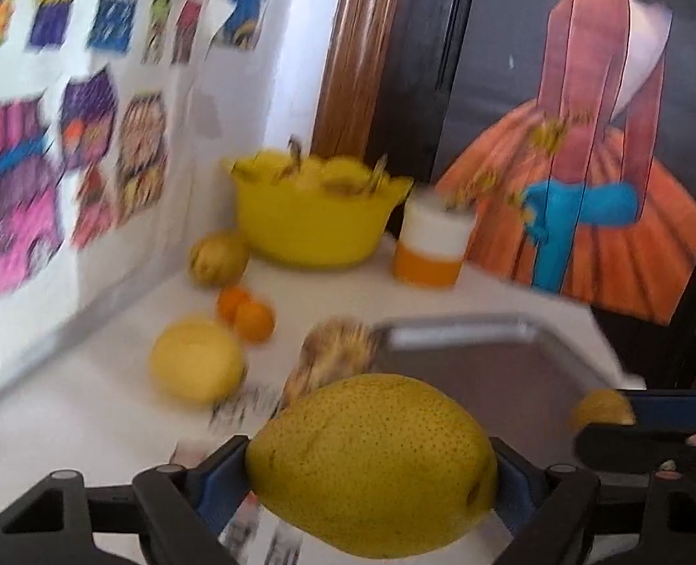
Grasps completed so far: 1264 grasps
Could you estimate how far the yellow round fruit at (196, 359) is from the camera? Give it in m. Tell me briefly. About 0.278 m.
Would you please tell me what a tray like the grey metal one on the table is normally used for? A tray like that is normally used for carrying, holding or baking food.
What is the range offset of the orange-white cup at (434, 246) behind the steel tray at (499, 366)? Give it in m. Answer in a sentence. The orange-white cup at (434, 246) is 0.107 m farther back.
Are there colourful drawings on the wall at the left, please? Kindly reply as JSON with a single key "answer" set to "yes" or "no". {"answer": "yes"}
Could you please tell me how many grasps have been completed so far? 1264 grasps
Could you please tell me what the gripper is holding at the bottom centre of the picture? It is a yellow, oval fruit with small dark speckles on its skin.
